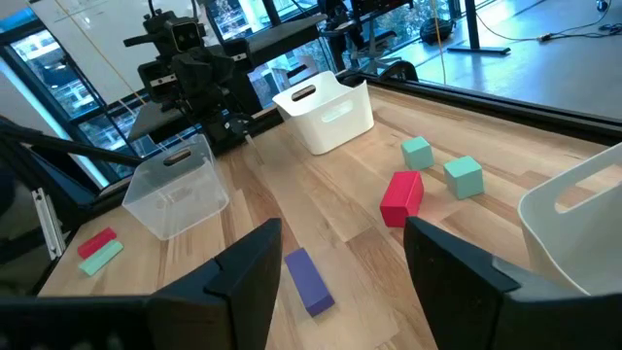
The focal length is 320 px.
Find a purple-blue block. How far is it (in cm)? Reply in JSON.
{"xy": [314, 293], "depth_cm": 28.3}
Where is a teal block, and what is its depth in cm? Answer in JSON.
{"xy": [463, 169], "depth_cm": 32.3}
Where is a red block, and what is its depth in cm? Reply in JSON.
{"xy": [402, 198], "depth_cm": 32.1}
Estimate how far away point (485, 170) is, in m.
0.36
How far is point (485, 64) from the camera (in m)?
2.92
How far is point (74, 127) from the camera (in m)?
3.02
